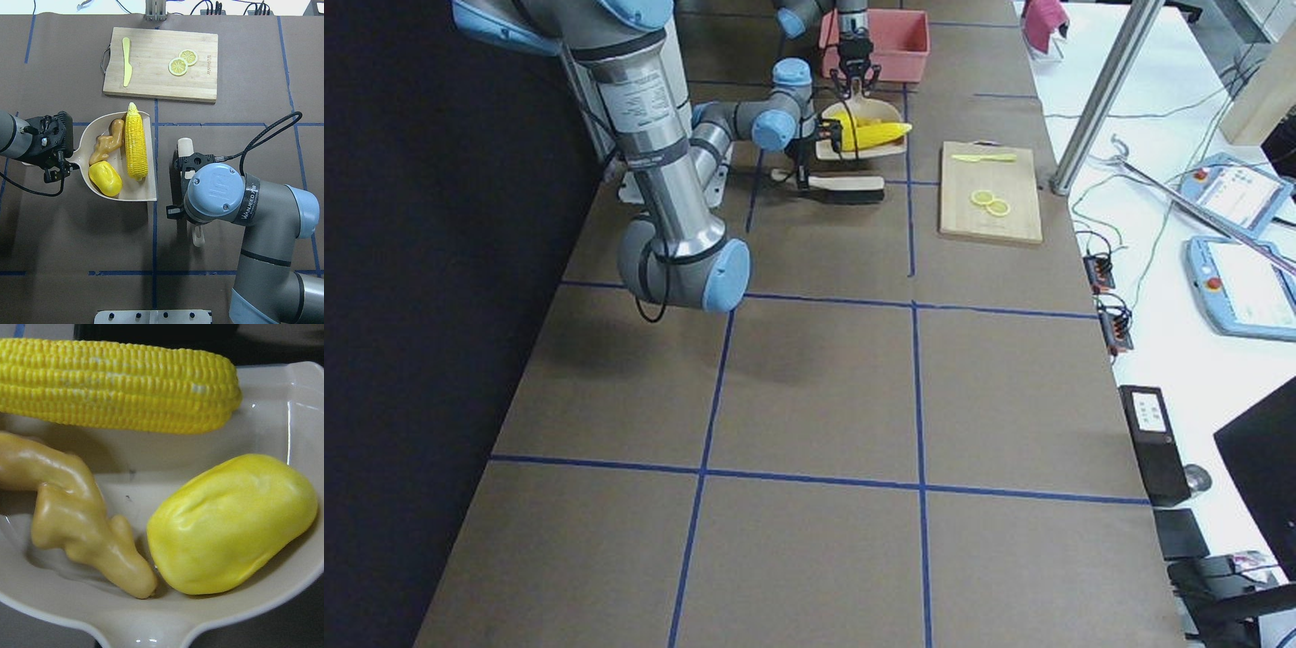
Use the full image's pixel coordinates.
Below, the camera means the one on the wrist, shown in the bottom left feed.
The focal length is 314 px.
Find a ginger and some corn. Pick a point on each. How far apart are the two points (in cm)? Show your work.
Ginger: pixel (65, 520), depth ~ 17.2 cm
Corn: pixel (92, 385), depth ~ 17.3 cm
Gap in the image plane ~ 7.6 cm
Depth gap = 17.3 - 17.2 = 0.1 cm
Straight-line distance = sqrt(gap in the image plane**2 + depth gap**2) = sqrt(7.6**2 + 0.1**2) = 7.6 cm
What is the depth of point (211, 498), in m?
0.159
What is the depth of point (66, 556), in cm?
19.6
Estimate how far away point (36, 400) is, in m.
0.177
